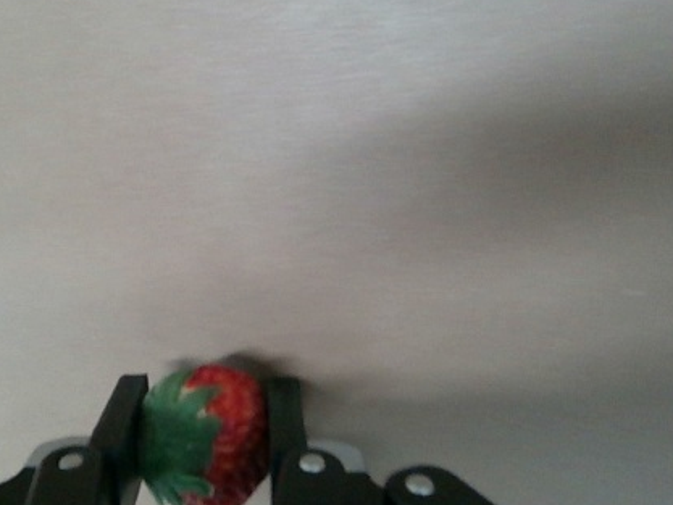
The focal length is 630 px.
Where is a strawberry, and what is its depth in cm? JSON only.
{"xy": [204, 455], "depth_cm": 13.1}
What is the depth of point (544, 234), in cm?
12.0
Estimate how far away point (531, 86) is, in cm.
11.5
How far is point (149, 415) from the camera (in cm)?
13.8
